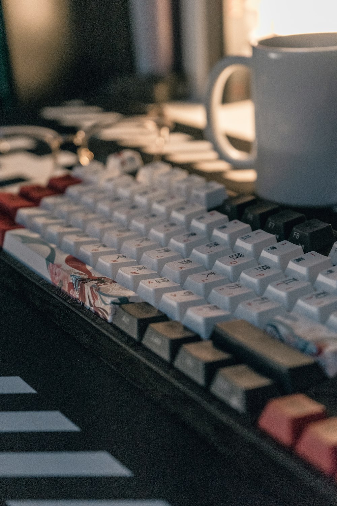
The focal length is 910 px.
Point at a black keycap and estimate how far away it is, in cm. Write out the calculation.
Pixel: (267, 355)
Edges: (215, 327), (322, 380)
Size in pixels = √((322 - 215)² + (380 - 327)²) = 119 px
True size ≈ 4.4 cm
Depth = focal length · true size / size in pixels = 910 · 4.4 / 119 = 33.6 cm
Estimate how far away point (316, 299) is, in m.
0.358
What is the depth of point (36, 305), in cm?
43.7
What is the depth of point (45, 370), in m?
0.398
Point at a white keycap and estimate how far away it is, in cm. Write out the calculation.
Pixel: (258, 310)
Edges: (234, 312), (285, 309)
Size in pixels = √((285 - 234)² + (312 - 309)²) = 51 px
True size ≈ 2.0 cm
Depth = focal length · true size / size in pixels = 910 · 2.0 / 51 = 35.7 cm
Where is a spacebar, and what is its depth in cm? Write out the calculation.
Pixel: (67, 273)
Edges: (5, 235), (137, 301)
Size in pixels = √((137 - 5)² + (301 - 235)²) = 148 px
True size ≈ 6.8 cm
Depth = focal length · true size / size in pixels = 910 · 6.8 / 148 = 41.8 cm
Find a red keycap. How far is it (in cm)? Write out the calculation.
Pixel: (289, 417)
Edges: (259, 428), (322, 404)
Size in pixels = √((322 - 259)² + (428 - 404)²) = 67 px
True size ≈ 2.3 cm
Depth = focal length · true size / size in pixels = 910 · 2.3 / 67 = 31.2 cm
